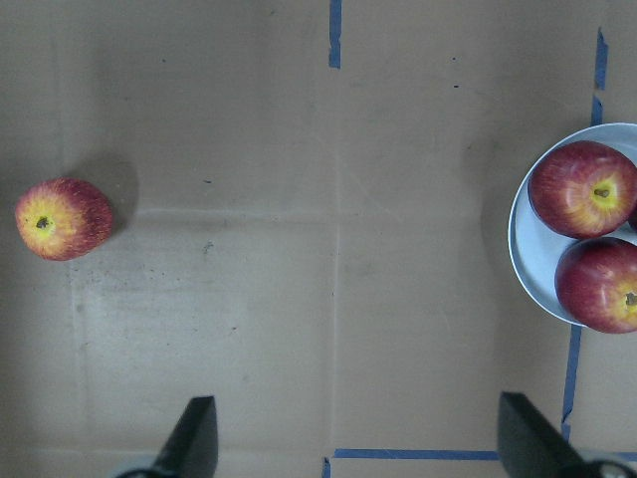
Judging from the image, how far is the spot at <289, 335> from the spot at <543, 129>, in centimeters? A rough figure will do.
roughly 30 centimeters
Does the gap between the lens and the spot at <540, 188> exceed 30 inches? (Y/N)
N
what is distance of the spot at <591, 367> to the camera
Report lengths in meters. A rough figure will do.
roughly 0.44 meters
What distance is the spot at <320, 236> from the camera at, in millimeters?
roughly 430 millimeters
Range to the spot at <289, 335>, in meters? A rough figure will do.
roughly 0.44 meters
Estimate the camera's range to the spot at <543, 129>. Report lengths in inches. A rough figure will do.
roughly 16 inches
